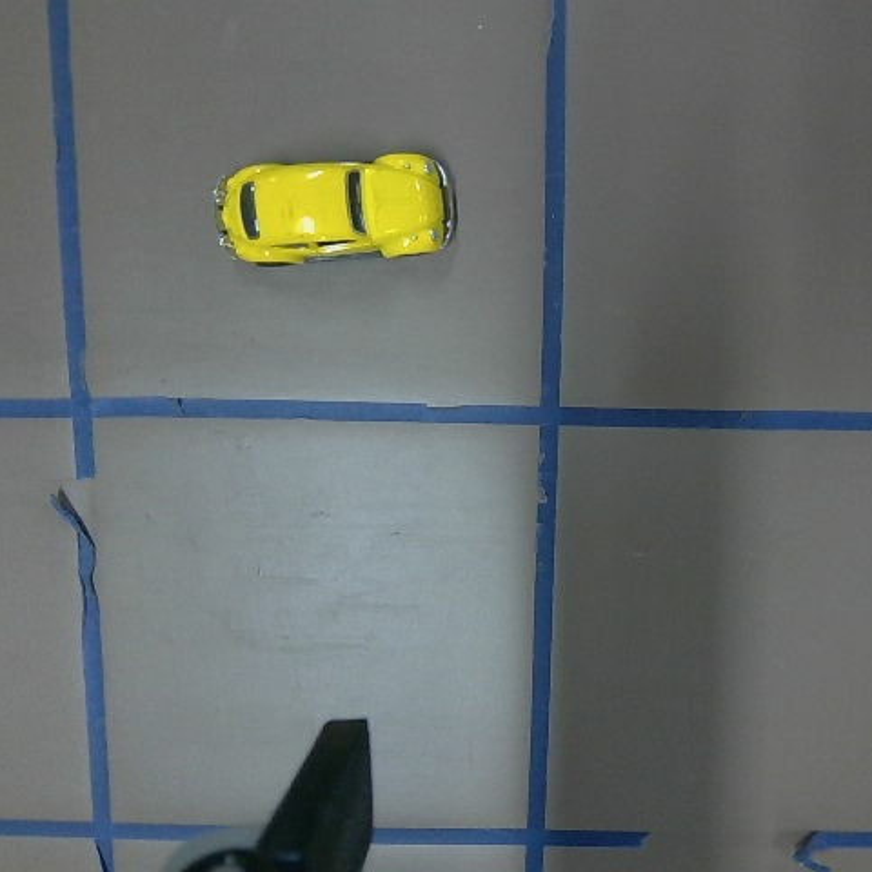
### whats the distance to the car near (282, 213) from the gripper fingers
roughly 0.316 m

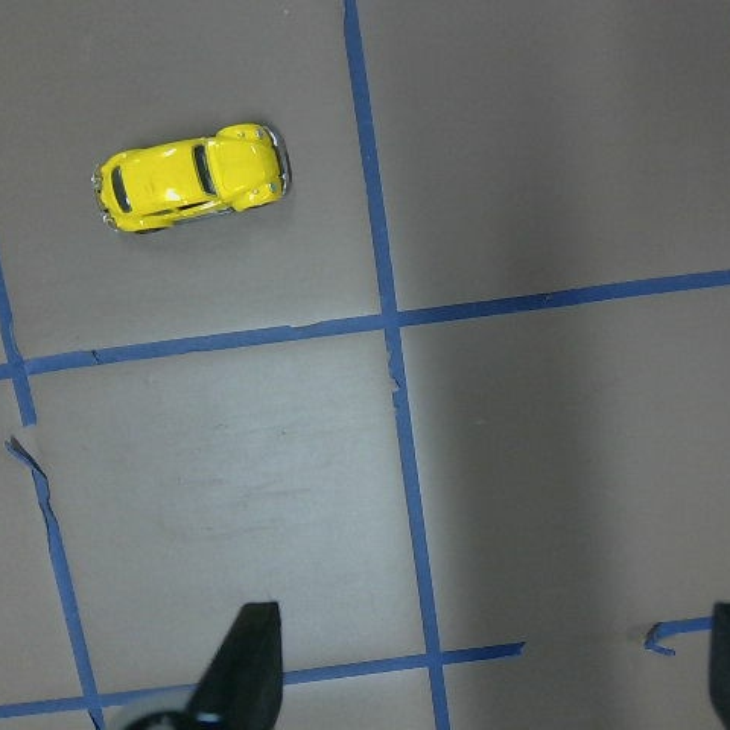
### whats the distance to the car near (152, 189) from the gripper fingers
roughly 0.341 m

